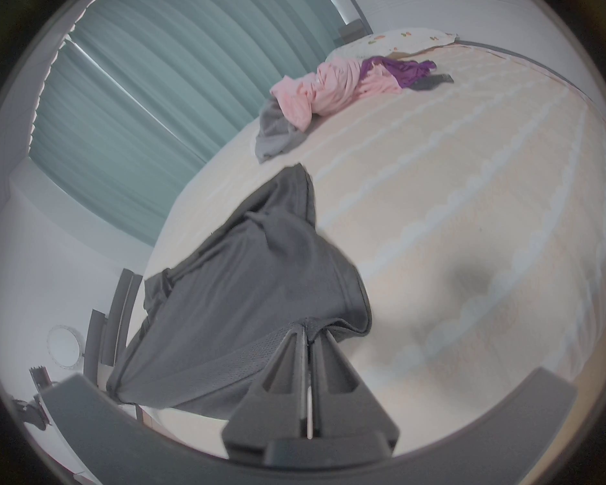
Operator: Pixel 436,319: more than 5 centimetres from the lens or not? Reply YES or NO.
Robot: YES.
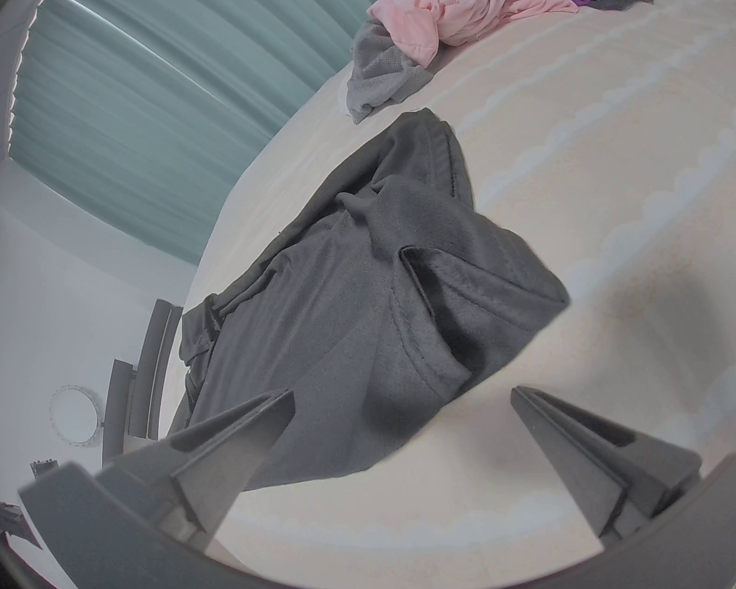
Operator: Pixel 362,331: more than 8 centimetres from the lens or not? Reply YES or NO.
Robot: YES.
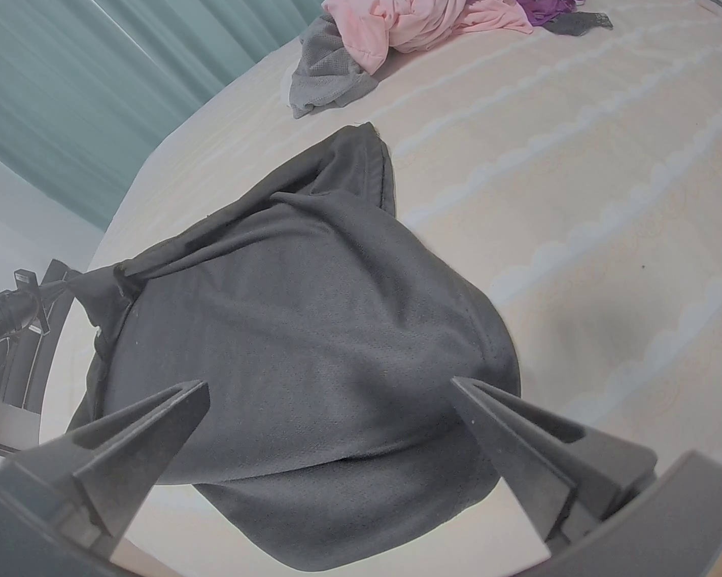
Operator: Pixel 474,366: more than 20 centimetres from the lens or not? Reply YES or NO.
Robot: NO.
